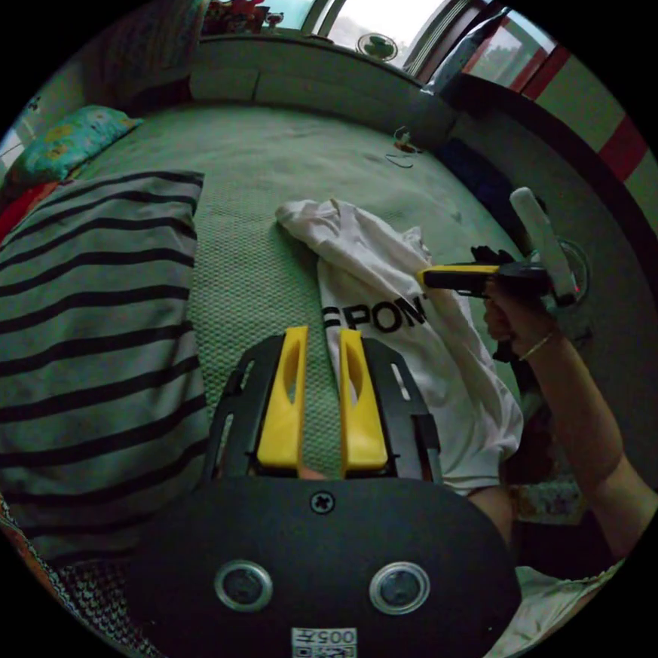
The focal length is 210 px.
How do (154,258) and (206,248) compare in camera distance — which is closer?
(154,258)

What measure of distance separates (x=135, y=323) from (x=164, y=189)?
155 mm

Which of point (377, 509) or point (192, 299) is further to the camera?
point (192, 299)

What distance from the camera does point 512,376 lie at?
1.195ft

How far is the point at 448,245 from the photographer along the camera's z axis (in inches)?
18.72

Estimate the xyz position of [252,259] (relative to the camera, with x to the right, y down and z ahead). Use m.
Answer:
(-0.105, -0.097, 0.277)

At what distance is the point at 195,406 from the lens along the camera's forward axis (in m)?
0.154

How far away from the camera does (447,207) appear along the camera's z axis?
61.4 cm

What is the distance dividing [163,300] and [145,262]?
0.041 m

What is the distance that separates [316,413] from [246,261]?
0.217 m

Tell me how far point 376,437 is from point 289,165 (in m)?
0.565

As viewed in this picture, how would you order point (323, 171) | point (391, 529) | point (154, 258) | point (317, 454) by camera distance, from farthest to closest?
point (323, 171), point (317, 454), point (154, 258), point (391, 529)

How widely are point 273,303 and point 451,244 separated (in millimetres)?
487

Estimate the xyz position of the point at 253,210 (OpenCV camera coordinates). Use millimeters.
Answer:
(-125, -199, 315)

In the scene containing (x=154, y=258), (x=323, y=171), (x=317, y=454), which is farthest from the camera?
(x=323, y=171)

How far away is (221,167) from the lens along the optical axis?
0.348 meters

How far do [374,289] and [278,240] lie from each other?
0.531 feet

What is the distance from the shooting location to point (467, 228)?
0.598 m

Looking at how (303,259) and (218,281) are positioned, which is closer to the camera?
(218,281)

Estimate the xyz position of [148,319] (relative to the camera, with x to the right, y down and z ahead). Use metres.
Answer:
(-0.146, -0.010, 0.136)

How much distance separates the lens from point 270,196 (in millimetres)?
344

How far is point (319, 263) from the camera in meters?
0.295

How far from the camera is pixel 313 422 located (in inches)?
8.97
